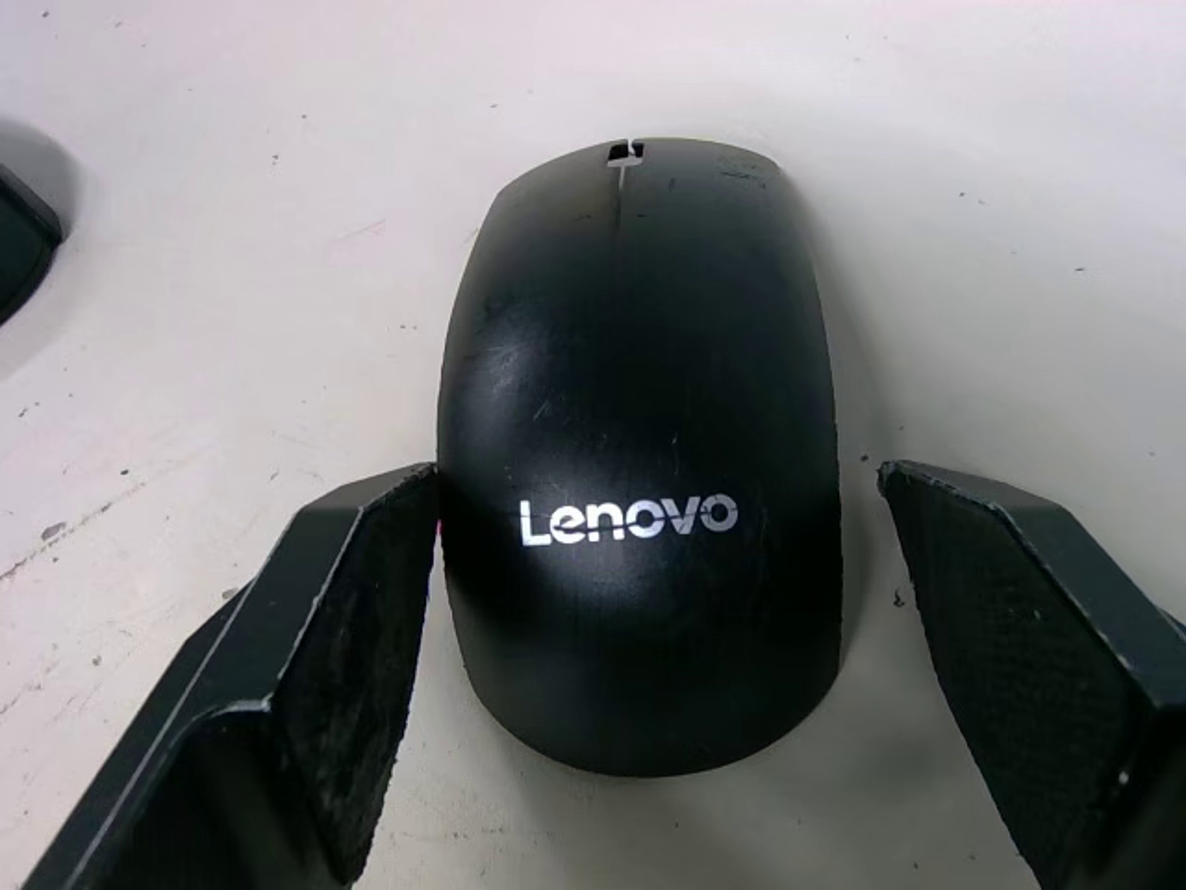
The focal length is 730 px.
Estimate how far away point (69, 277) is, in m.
0.16
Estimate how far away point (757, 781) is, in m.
0.09
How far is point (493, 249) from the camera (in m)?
0.12
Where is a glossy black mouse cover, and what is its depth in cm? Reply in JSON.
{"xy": [640, 477], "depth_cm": 8.6}
